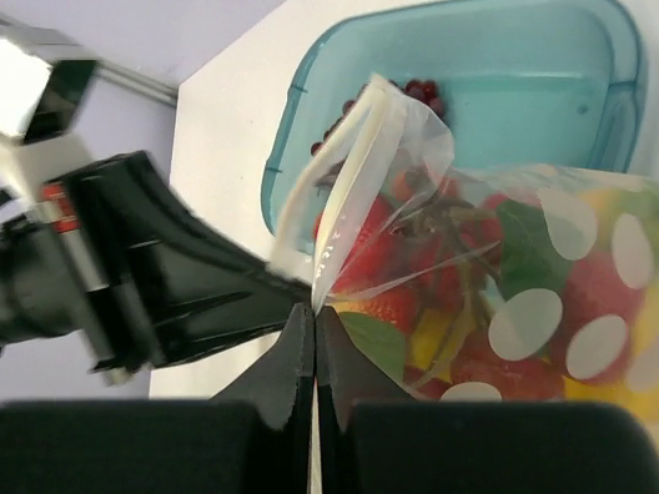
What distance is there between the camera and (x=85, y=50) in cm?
21.3

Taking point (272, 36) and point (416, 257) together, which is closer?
point (416, 257)

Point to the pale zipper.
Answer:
[341, 192]

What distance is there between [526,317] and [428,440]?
0.583ft

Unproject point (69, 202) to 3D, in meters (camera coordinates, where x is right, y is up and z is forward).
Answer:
(-0.107, 0.018, 0.198)

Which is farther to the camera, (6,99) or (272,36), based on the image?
(272,36)

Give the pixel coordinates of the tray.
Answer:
(541, 61)

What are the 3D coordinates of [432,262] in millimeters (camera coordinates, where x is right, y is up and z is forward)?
(38, -6, 184)

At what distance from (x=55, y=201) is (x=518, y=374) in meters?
0.199

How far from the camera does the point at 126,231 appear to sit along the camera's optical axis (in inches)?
8.59

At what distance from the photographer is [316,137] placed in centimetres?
54.5

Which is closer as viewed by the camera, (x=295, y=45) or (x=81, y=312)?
(x=81, y=312)

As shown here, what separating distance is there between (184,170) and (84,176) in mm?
728

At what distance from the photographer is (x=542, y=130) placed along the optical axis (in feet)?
1.395

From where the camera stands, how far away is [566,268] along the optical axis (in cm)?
19.9

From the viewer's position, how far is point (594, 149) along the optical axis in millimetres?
384

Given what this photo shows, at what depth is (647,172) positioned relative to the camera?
0.361 meters

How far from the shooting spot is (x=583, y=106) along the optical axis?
1.323 ft

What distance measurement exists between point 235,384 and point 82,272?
0.150m
